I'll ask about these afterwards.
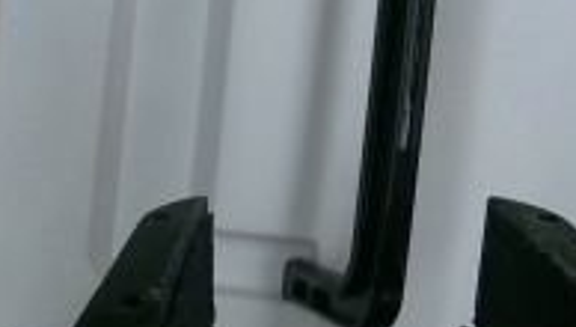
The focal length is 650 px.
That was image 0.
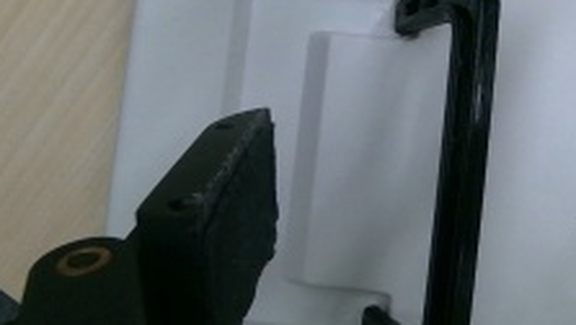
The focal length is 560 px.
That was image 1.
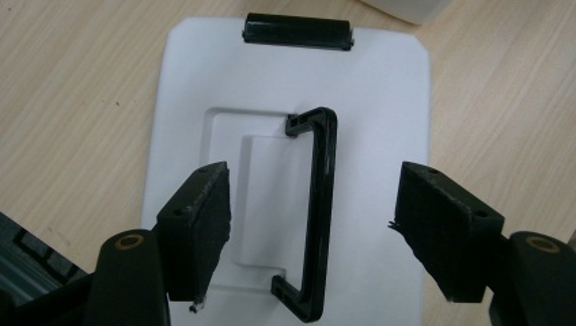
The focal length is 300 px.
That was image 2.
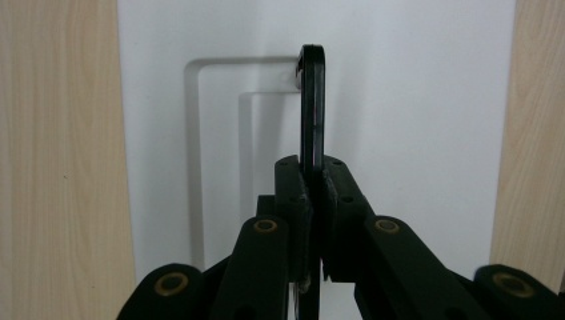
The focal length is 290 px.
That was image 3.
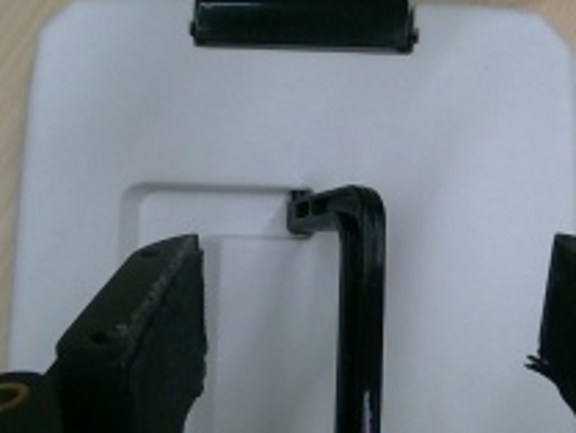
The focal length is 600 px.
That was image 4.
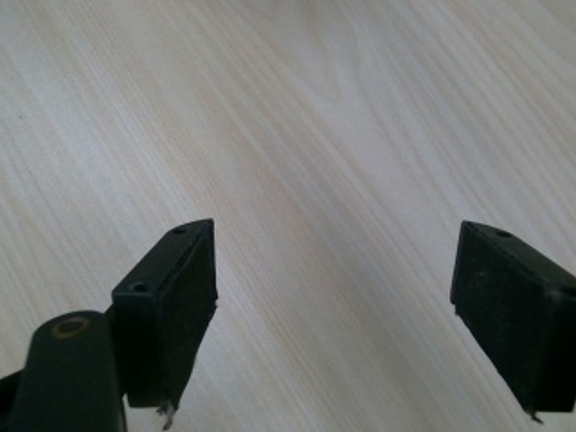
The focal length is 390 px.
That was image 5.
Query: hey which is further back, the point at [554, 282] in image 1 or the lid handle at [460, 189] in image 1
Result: the point at [554, 282] in image 1
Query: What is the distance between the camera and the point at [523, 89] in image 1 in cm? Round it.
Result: about 17cm
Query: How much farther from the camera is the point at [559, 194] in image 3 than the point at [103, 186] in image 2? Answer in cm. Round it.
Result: 5cm
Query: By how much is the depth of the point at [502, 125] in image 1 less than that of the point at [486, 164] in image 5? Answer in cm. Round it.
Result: 3cm
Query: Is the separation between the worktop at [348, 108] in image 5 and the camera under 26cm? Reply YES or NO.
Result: YES
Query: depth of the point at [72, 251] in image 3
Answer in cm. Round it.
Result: about 33cm
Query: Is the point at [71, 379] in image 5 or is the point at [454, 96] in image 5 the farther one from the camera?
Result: the point at [454, 96] in image 5
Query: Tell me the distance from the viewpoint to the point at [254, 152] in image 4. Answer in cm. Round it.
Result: about 19cm
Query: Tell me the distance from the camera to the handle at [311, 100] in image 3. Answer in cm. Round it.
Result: about 9cm
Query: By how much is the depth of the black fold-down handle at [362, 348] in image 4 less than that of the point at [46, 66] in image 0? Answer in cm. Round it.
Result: 4cm
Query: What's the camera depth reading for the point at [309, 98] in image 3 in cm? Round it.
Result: about 9cm
